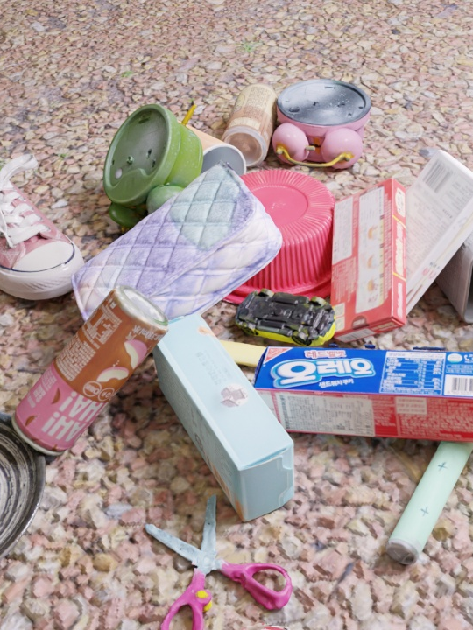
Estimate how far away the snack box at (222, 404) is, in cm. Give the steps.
Opposite edges: (169, 322), (281, 505)
Real size: about 18.0 cm
Apparent size = sqrt((281 - 169)^2 + (505 - 322)^2) = 215 px
Focal length: about 800 px
Distance from the camera = focal length * real size / apparent size = 800 * 18.0 / 215 = 67.0 cm
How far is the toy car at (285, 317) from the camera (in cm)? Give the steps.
Opposite edges: (236, 312), (336, 328)
Real size: about 9.7 cm
Apparent size = sqrt((336 - 236)^2 + (328 - 312)^2) = 101 px
Distance from the camera = focal length * real size / apparent size = 800 * 9.7 / 101 = 76.8 cm
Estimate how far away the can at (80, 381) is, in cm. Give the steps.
Opposite edges: (148, 300), (28, 444)
Real size: about 15.6 cm
Apparent size = sqrt((148 - 28)^2 + (444 - 300)^2) = 187 px
Distance from the camera = focal length * real size / apparent size = 800 * 15.6 / 187 = 66.7 cm
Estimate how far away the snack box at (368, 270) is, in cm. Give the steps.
Opposite edges: (367, 189), (368, 336)
Real size: about 14.3 cm
Apparent size = sqrt((368 - 367)^2 + (336 - 189)^2) = 147 px
Distance from the camera = focal length * real size / apparent size = 800 * 14.3 / 147 = 77.8 cm
